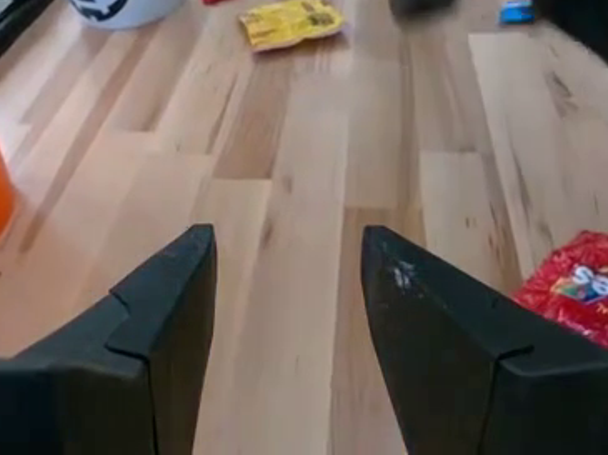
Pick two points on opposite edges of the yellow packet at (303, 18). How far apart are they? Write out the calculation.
True size ≈ 8.1 cm
Edge pixels: (246, 32), (336, 11)
Size in pixels = √((336 − 246)² + (32 − 11)²) = 92 px
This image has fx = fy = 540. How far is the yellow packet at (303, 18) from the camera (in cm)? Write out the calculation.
Distance from the camera = focal length × true size ÷ size in pixels = 540 × 8.1 ÷ 92 = 47.5 cm
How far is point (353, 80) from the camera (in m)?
0.399
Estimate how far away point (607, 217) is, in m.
0.280
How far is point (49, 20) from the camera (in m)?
0.541
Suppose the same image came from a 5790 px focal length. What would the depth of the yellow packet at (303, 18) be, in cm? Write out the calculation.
Distance from the camera = focal length × true size ÷ size in pixels = 5790 × 8.1 ÷ 92 = 509.8 cm
